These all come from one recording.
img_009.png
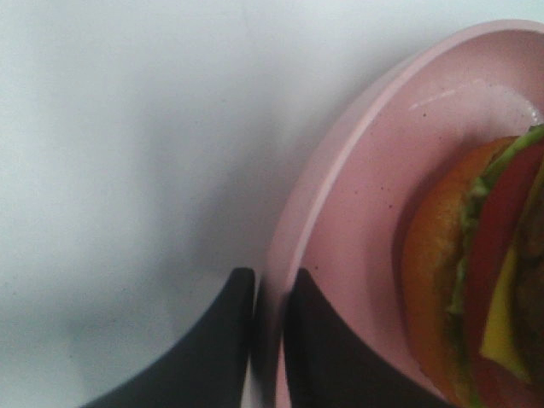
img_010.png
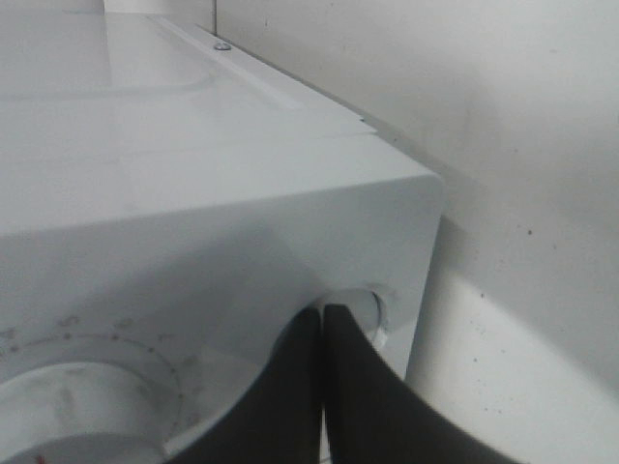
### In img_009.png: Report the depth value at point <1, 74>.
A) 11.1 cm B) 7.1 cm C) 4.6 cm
A

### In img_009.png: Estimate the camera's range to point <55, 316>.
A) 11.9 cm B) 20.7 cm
A

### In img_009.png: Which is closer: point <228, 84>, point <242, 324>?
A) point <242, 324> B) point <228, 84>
A

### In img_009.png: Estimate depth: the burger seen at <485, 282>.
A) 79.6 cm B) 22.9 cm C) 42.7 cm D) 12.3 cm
D

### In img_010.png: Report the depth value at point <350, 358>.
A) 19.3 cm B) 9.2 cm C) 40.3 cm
B

